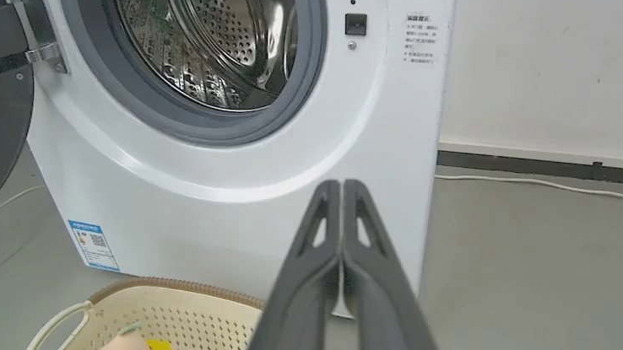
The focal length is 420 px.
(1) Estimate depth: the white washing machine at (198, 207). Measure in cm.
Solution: 61 cm
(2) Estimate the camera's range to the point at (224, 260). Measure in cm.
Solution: 66 cm
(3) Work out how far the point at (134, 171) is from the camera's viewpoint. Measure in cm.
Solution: 61 cm
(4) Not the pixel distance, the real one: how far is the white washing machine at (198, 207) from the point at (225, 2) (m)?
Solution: 0.44 m
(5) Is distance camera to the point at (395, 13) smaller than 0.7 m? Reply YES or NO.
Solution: YES
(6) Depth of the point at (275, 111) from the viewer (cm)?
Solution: 51 cm
